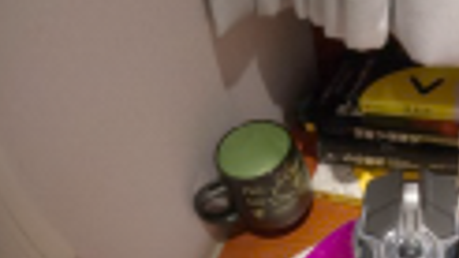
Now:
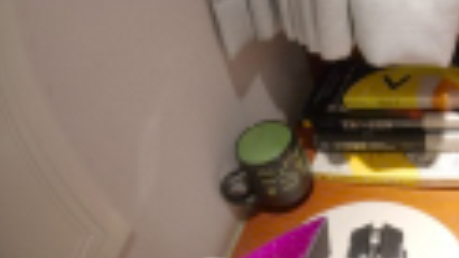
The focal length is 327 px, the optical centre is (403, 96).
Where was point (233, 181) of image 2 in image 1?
[210, 195]
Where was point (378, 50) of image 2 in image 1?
[430, 42]
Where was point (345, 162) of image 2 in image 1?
[354, 180]
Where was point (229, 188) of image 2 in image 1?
[205, 203]
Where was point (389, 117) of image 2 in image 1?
[416, 129]
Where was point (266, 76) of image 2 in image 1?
[264, 63]
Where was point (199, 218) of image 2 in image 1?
[167, 240]
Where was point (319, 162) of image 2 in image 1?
[320, 177]
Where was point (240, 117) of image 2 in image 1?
[227, 113]
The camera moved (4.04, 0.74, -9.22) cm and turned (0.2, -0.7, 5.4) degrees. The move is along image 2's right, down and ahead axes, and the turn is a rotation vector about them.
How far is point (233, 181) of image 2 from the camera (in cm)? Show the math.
Same point in image 1: (210, 195)
Lens distortion: too large to triangulate
Depth ≈ 35.5 cm
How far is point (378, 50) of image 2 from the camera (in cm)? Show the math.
Same point in image 1: (430, 42)
Lens distortion: small
Corrected for the turn = (430, 42) rotated by (-0.2, 0.7, -5.4) degrees = (429, 41)
Parallax in x = 429 − 378 = 51 px
Pixels from centre = 429 − 403 = 26 px
Depth = (focal length × move right − pixels from centre × move ahead) ÷ parallax = (327 × 4.04 − 26 × (-9.22)) ÷ 51 = (1321.08 − (-239.72)) ÷ 51 = 1560.8 ÷ 51 = 30.6 cm
